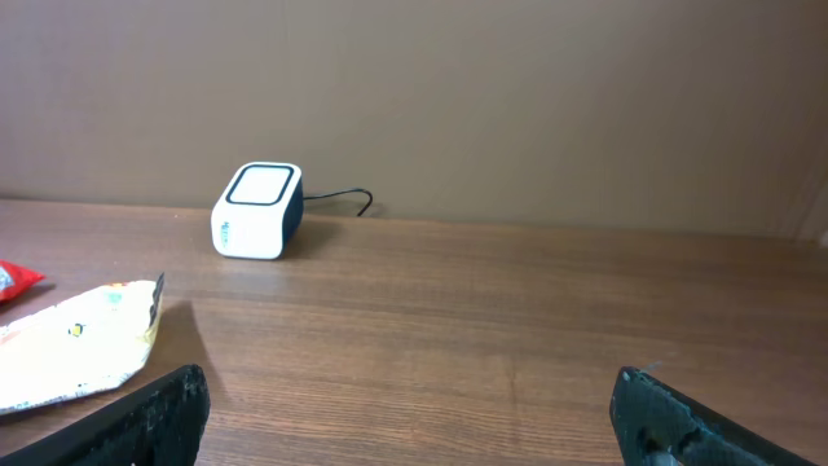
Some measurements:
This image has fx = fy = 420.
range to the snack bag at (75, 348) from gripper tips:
333 mm
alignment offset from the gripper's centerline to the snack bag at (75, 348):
left 250 mm and down 137 mm
